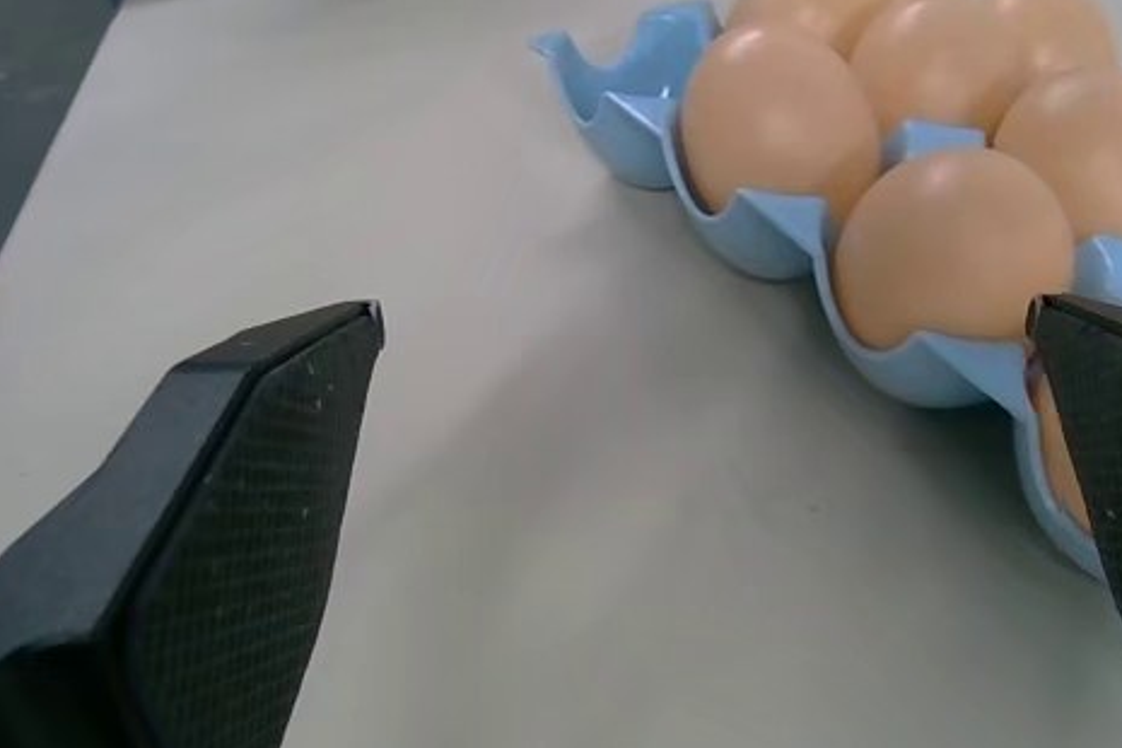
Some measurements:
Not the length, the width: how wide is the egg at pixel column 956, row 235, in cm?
~4.1 centimeters.

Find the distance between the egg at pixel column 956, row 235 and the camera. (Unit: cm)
~16.2 centimeters.

